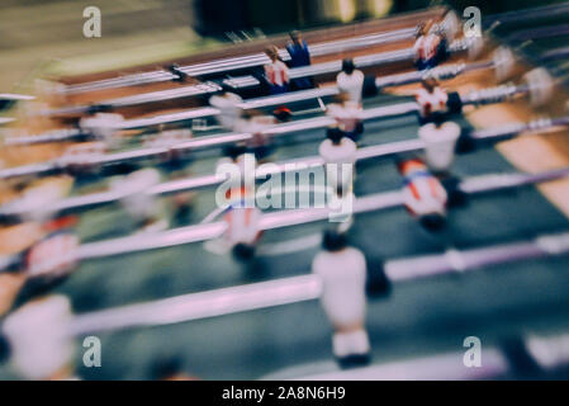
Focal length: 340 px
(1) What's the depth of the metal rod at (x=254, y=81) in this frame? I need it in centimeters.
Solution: 55.0
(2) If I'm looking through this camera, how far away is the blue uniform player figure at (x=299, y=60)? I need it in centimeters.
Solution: 55.0
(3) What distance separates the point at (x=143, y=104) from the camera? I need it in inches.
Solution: 22.3
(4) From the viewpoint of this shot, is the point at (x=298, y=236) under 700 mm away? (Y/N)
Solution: Y
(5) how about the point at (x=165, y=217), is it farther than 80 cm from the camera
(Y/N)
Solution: N
